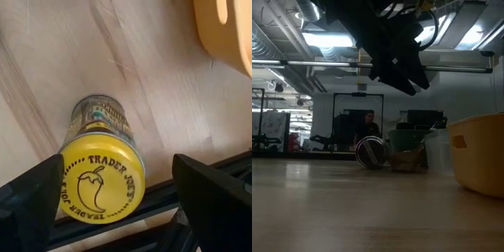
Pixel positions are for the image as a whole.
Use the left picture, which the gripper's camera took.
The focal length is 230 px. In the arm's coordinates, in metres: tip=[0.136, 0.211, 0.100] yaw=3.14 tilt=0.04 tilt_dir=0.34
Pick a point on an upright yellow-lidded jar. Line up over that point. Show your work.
Upright yellow-lidded jar: pixel (101, 183)
Going straight down, the gripper lands at: (121, 164)
Offset right in the picture: about -0.009 m
Offset up in the picture: about -0.008 m
Picture right, in the arm's axes = (cos(yaw), sin(yaw)) = (cos(3.14), sin(3.14)) = (-1.000, 0.002)
Picture up, in the arm's axes = (-sin(yaw), cos(yaw)) = (-0.002, -1.000)
Move = offset right * picture right + offset up * picture up = -0.009 * (-1.000, 0.002) + (-0.008) * (-0.002, -1.000) = (0.009, 0.008) m
New position = tip + move = (0.136, 0.211) + (0.009, 0.008) = (0.145, 0.219) m
Length of the move = sqrt(0.009^2 + 0.008^2) = 0.012 m
Lined up already (within 0.02 m)? 0.012 < 0.02, so yes
